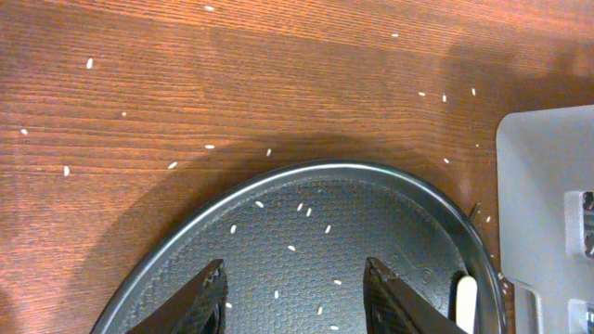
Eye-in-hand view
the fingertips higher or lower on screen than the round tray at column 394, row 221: lower
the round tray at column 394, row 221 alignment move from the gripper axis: right by 86 mm, then down by 88 mm
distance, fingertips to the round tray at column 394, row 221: 193 mm
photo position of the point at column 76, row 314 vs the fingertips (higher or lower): lower
